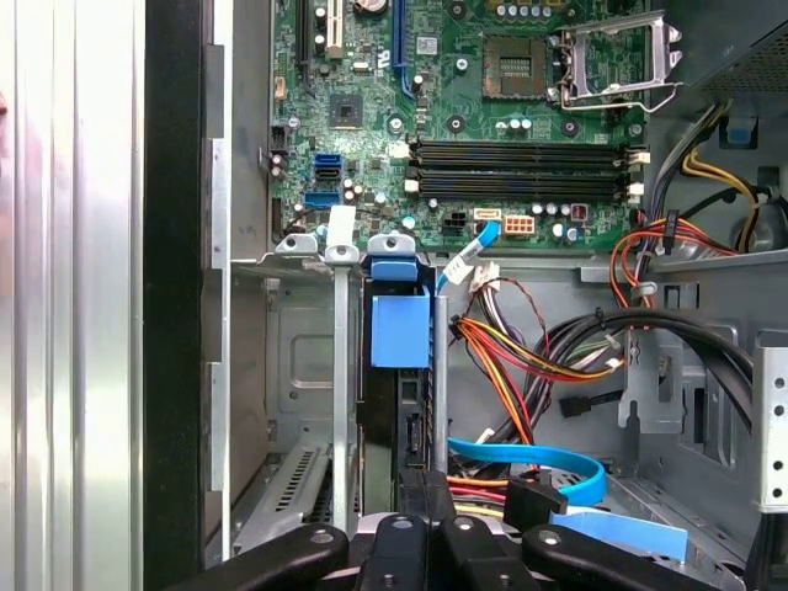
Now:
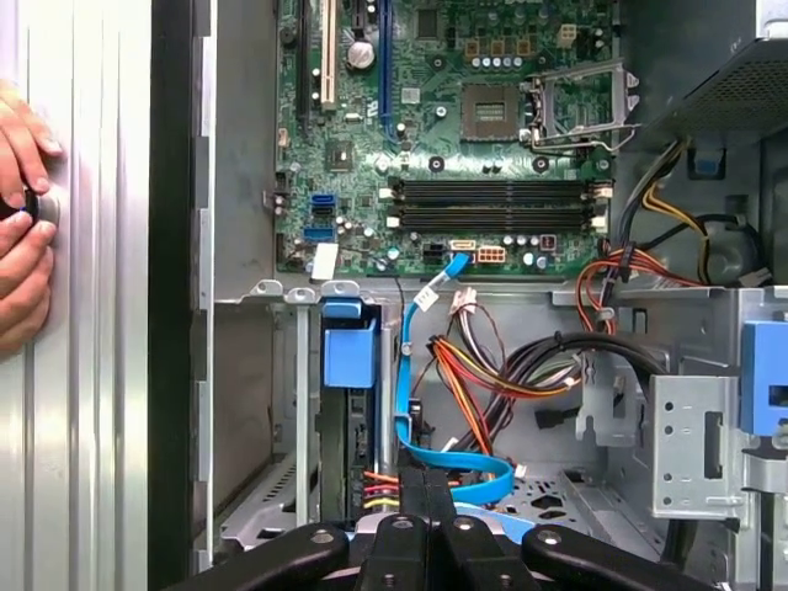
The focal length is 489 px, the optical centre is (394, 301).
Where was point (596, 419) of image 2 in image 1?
[640, 404]
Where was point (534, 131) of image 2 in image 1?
[564, 89]
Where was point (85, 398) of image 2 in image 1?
[35, 393]
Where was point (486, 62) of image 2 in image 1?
[513, 10]
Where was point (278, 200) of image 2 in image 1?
[276, 159]
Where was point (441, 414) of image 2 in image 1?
[453, 405]
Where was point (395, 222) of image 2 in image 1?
[414, 186]
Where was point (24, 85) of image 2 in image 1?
out of view
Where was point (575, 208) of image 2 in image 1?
[607, 176]
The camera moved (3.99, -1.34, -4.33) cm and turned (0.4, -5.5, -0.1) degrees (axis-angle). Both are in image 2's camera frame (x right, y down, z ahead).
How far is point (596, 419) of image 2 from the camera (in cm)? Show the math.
Same point in image 1: (640, 404)
Lens distortion: small
With the camera's turn undone = (640, 404) rotated by (-0.4, 5.5, 0.1) degrees = (702, 414)
Shift in x = 702 - 596 = 106 px
Pixels from centre = 702 - 394 = 308 px
Depth = (focal length * move right - pixels from centre * move ahead) / shift = (489 * 3.99 - 308 * (-4.33)) / 106 = (1951.11 - (-1333.64)) / 106 = 3284.75 / 106 = 31.0 cm
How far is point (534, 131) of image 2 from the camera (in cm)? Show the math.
Same point in image 1: (564, 89)
Lens distortion: small
With the camera's turn undone = (564, 89) rotated by (-0.4, 5.5, 0.1) degrees = (618, 85)
Shift in x = 618 - 534 = 84 px
Pixels from centre = 618 - 394 = 224 px
Depth = (focal length * move right - pixels from centre * move ahead) / shift = (489 * 3.99 - 224 * (-4.33)) / 84 = (1951.11 - (-969.92)) / 84 = 2921.03 / 84 = 34.8 cm
